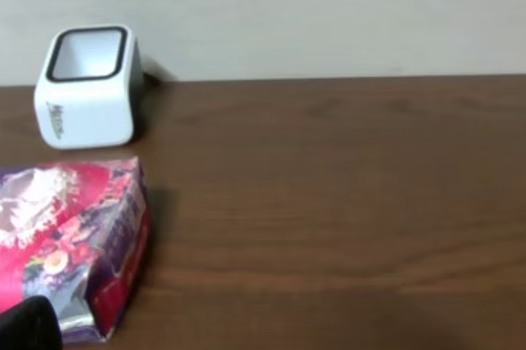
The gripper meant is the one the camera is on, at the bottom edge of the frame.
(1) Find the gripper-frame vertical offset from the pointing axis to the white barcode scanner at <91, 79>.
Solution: 5.8 centimeters down
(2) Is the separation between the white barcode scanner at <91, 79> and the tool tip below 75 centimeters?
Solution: yes
